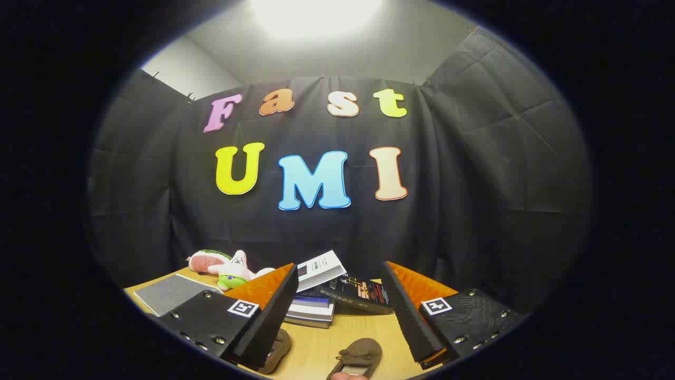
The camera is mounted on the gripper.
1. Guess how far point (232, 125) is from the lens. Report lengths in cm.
About 87.4 cm from the camera.
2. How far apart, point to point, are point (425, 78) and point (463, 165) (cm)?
Just about 93.2 cm.
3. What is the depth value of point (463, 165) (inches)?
Point (463, 165) sits about 28.8 in away.
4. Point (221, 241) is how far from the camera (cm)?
The camera is 79.9 cm from point (221, 241).
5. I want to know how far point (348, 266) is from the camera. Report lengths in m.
It's about 0.823 m away.
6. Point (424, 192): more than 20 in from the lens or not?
yes
